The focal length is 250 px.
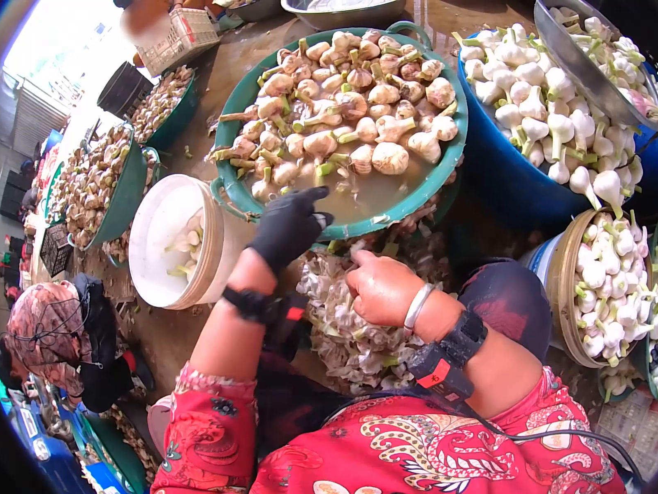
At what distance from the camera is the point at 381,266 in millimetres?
276

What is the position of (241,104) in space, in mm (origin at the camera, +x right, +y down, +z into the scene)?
(-220, -342, 518)

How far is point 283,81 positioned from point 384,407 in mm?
644

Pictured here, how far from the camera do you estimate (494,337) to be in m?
0.20

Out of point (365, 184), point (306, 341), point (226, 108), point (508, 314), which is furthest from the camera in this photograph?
point (306, 341)

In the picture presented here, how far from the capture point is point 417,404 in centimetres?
28.6

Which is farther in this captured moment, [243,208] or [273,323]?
[243,208]

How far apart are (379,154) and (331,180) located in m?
0.10

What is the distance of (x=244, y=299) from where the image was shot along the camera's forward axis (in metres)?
0.27

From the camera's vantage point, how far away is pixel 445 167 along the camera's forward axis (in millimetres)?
370

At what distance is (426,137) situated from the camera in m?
0.38

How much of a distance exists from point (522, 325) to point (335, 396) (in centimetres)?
33.5

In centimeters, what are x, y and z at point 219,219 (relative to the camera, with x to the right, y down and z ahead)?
(-23.0, -5.6, 49.1)

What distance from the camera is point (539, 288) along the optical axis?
0.23m

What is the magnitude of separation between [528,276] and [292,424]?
1.295 ft

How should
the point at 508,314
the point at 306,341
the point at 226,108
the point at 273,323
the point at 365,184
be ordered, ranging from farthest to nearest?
the point at 306,341, the point at 226,108, the point at 365,184, the point at 273,323, the point at 508,314

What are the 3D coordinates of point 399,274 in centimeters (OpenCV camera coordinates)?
(7.4, 3.0, 25.9)

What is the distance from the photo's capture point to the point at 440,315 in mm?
217

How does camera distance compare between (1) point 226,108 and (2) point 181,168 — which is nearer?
(1) point 226,108

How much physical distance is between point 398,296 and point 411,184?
0.24 m

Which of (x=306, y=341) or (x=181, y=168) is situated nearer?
(x=306, y=341)

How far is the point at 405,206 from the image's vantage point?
0.38 meters

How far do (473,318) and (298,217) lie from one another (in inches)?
9.11
